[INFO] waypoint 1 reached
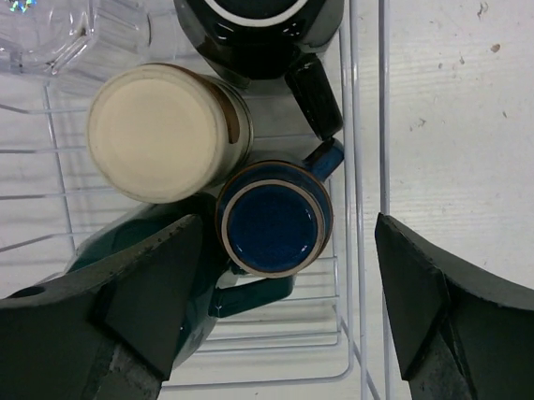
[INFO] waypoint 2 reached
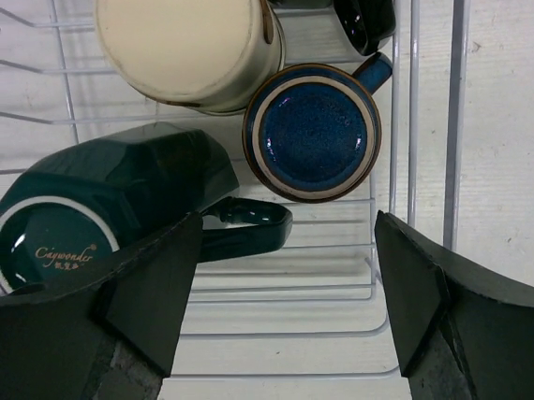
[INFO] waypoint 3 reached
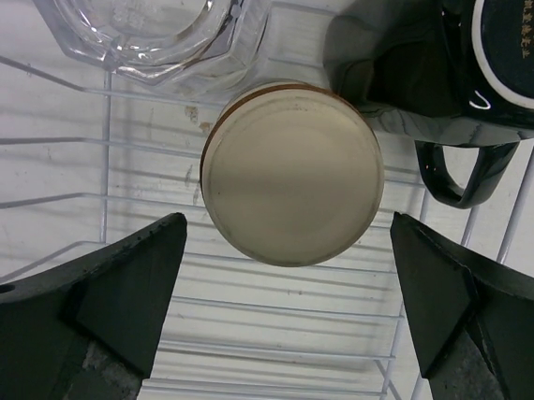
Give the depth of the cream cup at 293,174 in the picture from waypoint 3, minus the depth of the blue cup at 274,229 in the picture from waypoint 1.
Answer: -0.055 m
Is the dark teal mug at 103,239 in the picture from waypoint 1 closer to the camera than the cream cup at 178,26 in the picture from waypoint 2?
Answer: No
